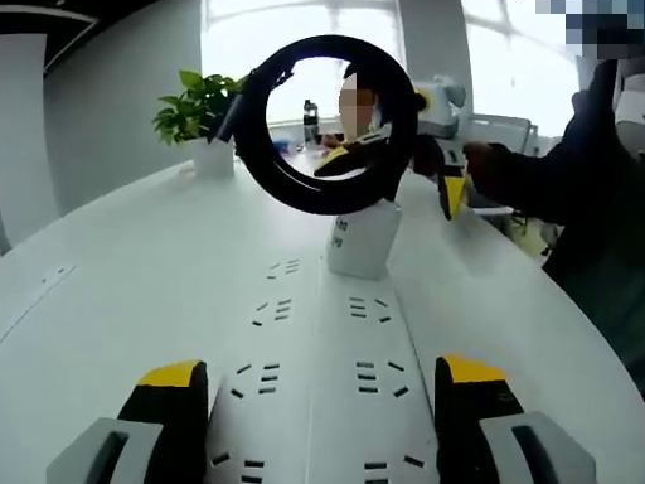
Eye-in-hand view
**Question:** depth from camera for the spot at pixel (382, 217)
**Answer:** About 6 inches.

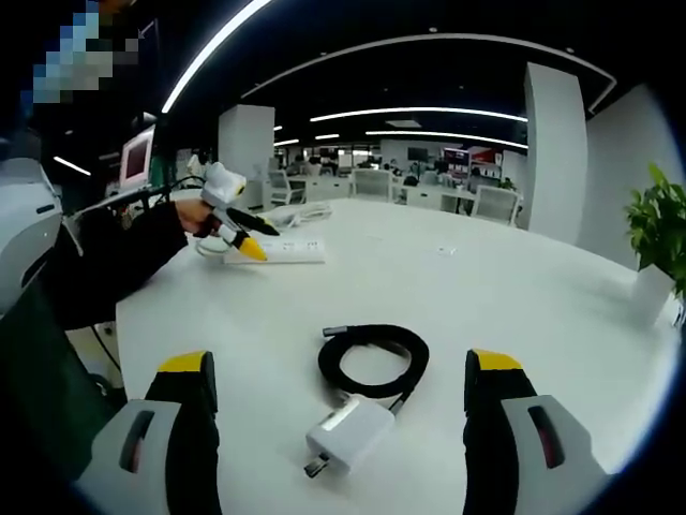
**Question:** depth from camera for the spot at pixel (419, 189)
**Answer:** About 93 inches.

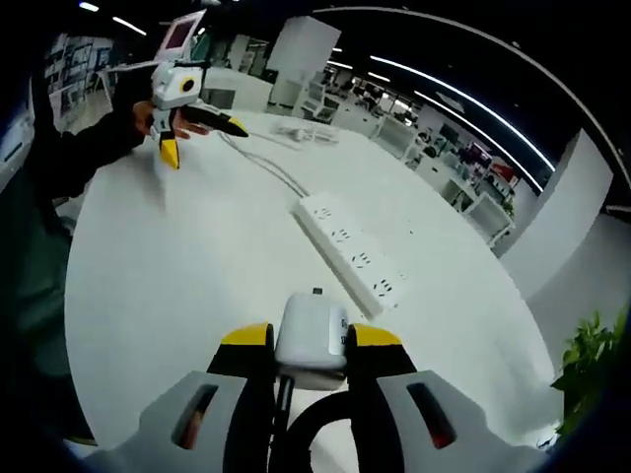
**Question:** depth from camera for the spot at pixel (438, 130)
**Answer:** About 158 inches.

